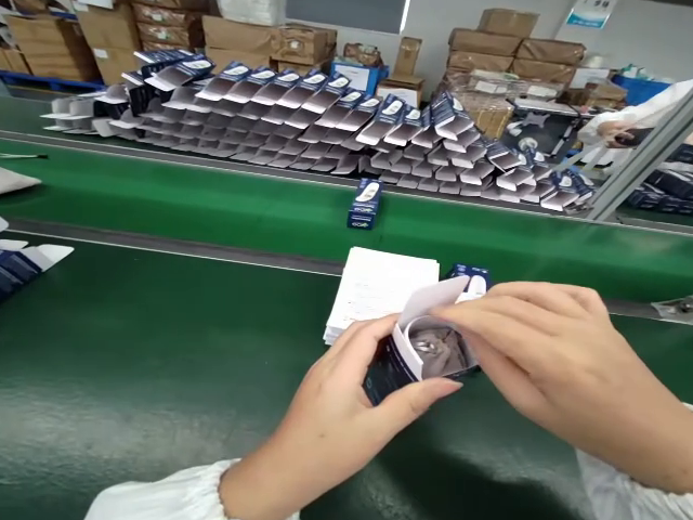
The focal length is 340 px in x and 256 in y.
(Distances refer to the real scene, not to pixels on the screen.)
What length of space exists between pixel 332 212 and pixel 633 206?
2.702 ft

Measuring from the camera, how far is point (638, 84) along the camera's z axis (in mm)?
2858

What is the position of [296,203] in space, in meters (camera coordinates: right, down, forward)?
(-0.096, -0.148, 0.665)

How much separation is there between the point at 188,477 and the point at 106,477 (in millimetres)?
140

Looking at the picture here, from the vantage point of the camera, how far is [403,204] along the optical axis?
688mm

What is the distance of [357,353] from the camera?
208mm

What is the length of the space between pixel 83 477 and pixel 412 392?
0.950ft

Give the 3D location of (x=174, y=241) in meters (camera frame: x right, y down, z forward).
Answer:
(-0.251, -0.037, 0.519)

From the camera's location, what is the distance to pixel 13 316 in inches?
16.06

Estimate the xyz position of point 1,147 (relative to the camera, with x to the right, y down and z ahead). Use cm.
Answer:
(-73.1, -32.0, 76.0)

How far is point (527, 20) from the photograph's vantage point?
2.71m

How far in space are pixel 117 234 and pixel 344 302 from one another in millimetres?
391

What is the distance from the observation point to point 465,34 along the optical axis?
2.39 meters

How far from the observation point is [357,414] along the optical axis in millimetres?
194

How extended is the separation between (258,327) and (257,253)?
0.16m

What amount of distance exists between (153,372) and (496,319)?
339mm

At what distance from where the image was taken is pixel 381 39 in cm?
334.5

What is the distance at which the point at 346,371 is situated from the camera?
0.20m
